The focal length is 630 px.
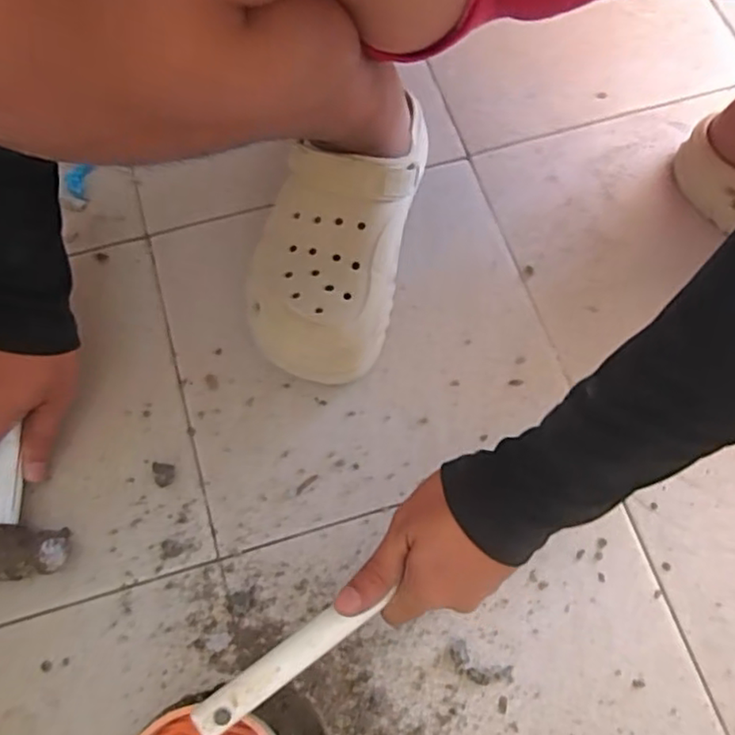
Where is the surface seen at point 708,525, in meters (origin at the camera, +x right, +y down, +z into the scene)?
(0.251, 0.117, 0.444)

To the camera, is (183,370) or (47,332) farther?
(183,370)

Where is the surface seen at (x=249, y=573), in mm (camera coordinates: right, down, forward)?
(-86, 150, 441)

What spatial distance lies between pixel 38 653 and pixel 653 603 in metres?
0.43

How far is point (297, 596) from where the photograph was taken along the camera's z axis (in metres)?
0.43

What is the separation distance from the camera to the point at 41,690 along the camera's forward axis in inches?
16.01

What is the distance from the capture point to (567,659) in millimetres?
405

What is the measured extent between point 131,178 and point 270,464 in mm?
304

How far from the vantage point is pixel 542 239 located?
56.4cm

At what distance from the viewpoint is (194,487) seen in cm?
47.2

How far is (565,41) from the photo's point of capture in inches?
26.02

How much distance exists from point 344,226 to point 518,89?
270mm

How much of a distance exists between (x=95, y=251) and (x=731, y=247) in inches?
19.17

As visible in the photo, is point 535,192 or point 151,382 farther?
point 535,192

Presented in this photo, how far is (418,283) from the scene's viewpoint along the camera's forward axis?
546 mm

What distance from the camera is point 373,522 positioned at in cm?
45.6

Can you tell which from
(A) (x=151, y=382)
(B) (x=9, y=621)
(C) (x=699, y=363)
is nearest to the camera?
(C) (x=699, y=363)

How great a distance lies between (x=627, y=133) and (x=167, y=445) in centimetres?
49.9

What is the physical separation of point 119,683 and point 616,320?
0.47 m

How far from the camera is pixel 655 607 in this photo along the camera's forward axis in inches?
16.51

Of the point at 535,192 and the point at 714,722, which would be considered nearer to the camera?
the point at 714,722

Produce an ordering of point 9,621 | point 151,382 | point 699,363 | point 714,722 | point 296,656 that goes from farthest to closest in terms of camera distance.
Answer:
point 151,382
point 9,621
point 714,722
point 296,656
point 699,363

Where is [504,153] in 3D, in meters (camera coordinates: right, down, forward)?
(0.127, -0.193, 0.611)
